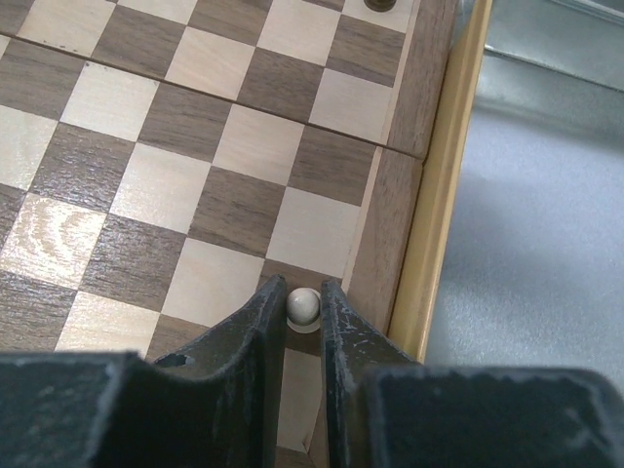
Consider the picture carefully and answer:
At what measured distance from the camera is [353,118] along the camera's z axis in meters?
0.177

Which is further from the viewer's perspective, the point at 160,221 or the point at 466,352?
the point at 466,352

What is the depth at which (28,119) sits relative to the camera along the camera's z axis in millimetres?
164

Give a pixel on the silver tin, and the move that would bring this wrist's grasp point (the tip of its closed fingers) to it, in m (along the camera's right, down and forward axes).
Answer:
[582,244], offset (0.132, -0.014, 0.047)

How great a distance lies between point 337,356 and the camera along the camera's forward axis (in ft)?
0.269

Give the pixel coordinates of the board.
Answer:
[119, 185]

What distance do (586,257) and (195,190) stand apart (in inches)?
7.07

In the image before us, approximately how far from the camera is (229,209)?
16.3 cm

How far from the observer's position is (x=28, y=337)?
0.146 meters

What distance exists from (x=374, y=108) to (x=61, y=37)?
13.2cm

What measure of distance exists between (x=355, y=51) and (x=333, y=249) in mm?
90

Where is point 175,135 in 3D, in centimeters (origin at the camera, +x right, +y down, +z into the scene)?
(-5.4, -3.9, 16.8)

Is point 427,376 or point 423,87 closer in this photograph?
point 427,376

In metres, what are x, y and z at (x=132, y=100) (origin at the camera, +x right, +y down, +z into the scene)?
(-0.072, -0.053, 0.169)

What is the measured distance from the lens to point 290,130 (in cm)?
17.3

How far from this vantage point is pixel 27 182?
15.8 centimetres

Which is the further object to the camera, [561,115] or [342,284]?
[561,115]

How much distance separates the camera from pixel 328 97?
0.584 feet

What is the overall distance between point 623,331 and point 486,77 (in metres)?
0.138
